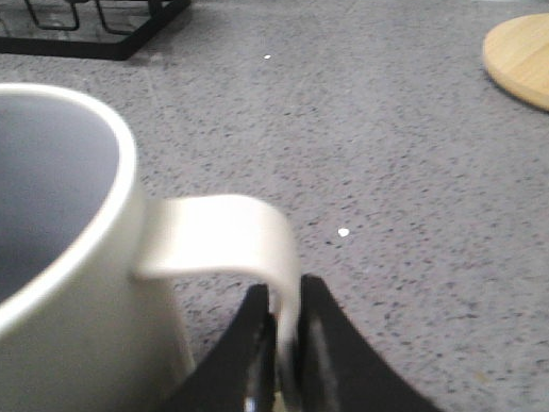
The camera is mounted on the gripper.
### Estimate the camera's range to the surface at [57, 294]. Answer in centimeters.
7.6 centimeters.

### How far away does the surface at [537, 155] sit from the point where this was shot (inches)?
10.3 inches.

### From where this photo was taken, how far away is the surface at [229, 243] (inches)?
3.7 inches.

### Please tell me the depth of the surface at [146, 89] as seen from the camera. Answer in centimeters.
34.7 centimeters.

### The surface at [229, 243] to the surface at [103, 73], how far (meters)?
0.316 meters.

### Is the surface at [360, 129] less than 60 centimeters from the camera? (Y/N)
Y.

